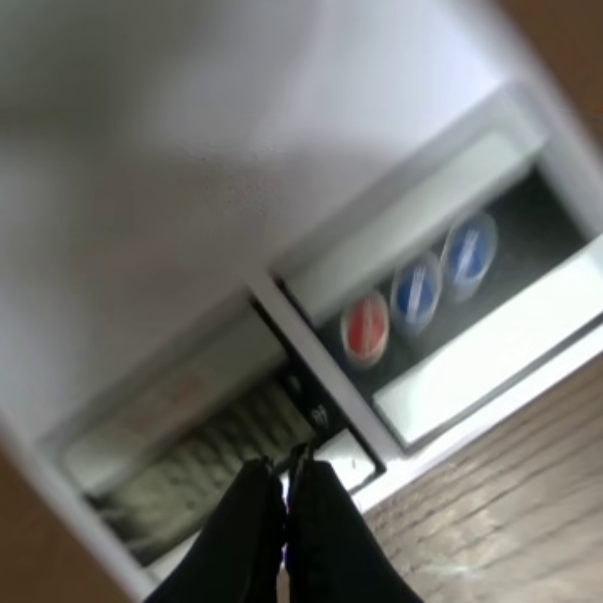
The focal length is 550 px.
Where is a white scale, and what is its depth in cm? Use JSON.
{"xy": [126, 275], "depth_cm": 13.2}
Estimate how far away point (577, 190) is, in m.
0.126
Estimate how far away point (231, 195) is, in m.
0.128
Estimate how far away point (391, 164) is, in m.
0.128
